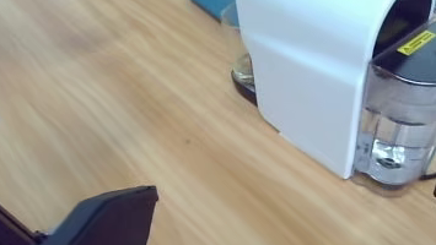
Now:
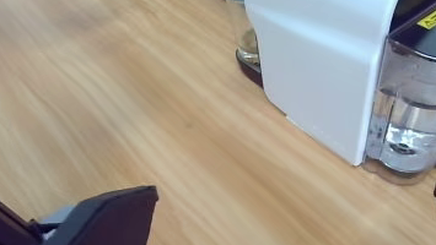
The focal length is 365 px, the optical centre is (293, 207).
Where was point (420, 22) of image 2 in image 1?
[400, 49]
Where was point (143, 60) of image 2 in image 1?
[142, 80]
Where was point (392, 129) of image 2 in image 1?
[378, 144]
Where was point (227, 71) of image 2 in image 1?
[223, 91]
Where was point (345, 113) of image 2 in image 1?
[334, 130]
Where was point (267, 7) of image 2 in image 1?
[261, 34]
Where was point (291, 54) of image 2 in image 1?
[284, 76]
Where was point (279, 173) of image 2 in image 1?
[273, 186]
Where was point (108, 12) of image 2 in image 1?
[108, 34]
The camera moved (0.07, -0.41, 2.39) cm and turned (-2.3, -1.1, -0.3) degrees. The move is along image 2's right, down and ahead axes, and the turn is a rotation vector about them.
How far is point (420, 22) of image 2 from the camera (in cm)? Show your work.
In image 1: (400, 49)
Lens distortion: small
With the camera's turn undone = (400, 49) rotated by (2.3, 1.1, 0.3) degrees = (411, 31)
Parallax in x = 411 - 420 = -9 px, too small to triangulate
Depth ≈ 29.9 cm
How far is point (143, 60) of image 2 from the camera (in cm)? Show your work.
In image 1: (142, 80)
Lens distortion: small
With the camera's turn undone = (142, 80) rotated by (2.3, 1.1, 0.3) degrees = (149, 64)
Parallax in x = 149 - 143 = 6 px, too small to triangulate
Depth ≈ 56.4 cm
